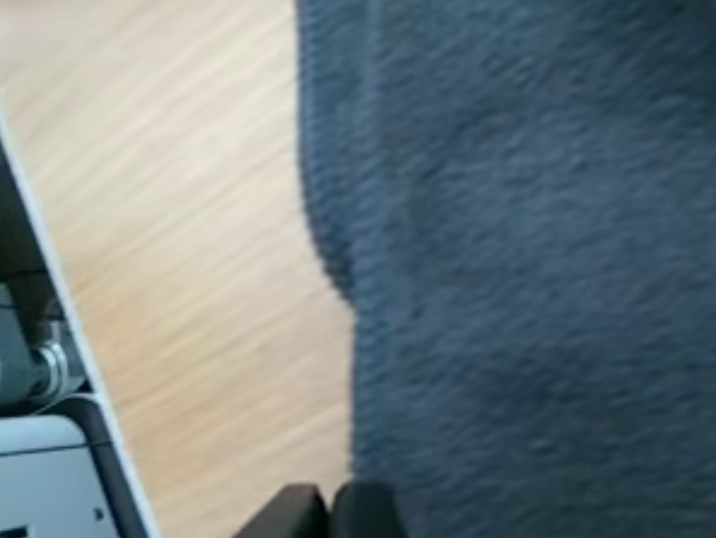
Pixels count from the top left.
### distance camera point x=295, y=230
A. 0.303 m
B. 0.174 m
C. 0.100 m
B

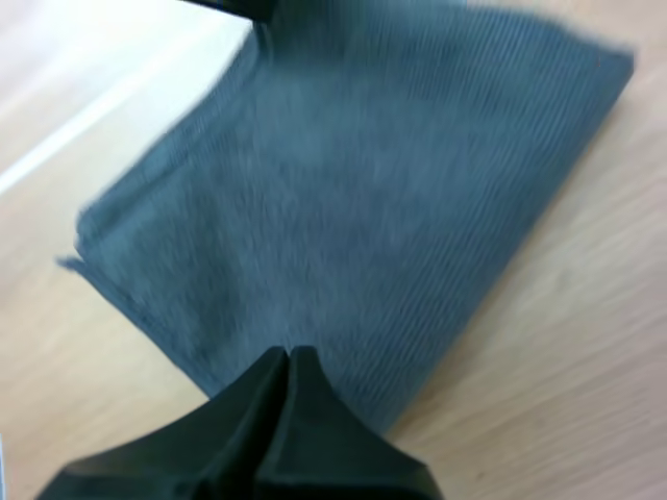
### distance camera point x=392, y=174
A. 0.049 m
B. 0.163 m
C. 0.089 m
B

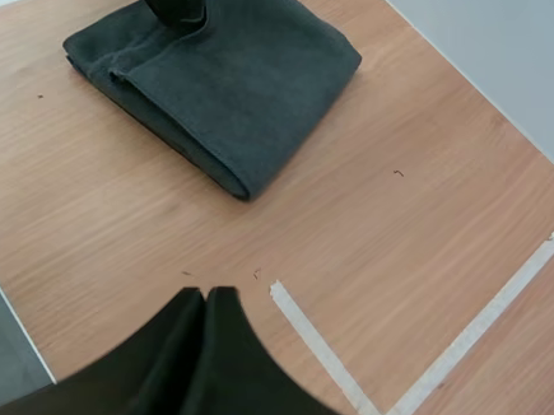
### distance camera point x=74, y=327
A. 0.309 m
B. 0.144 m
A

